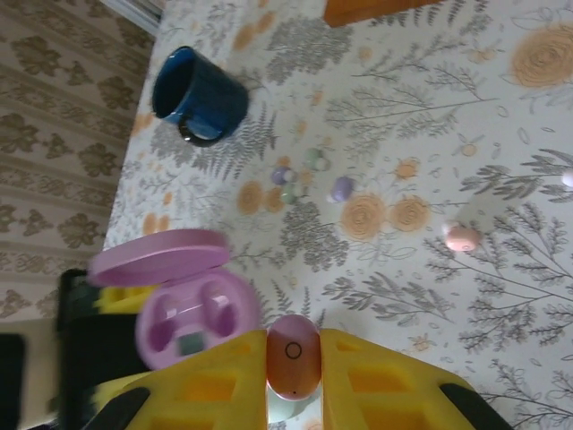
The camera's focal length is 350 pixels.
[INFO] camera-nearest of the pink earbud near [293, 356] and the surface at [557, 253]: The pink earbud near [293, 356]
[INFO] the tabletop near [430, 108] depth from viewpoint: 28.6 centimeters
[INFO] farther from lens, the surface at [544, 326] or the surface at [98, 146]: The surface at [98, 146]
